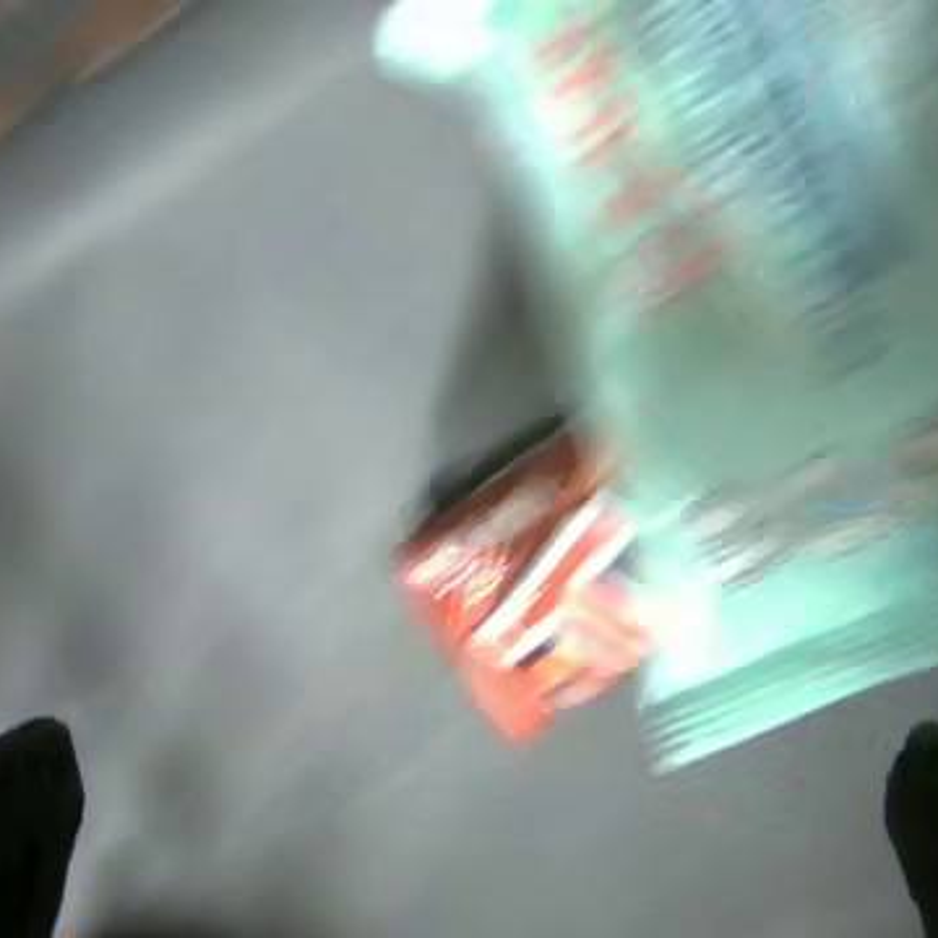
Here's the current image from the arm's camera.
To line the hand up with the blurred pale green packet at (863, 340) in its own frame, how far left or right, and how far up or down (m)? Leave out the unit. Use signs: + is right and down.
(0.054, -0.037)

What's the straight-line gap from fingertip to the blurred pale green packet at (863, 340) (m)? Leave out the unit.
0.077

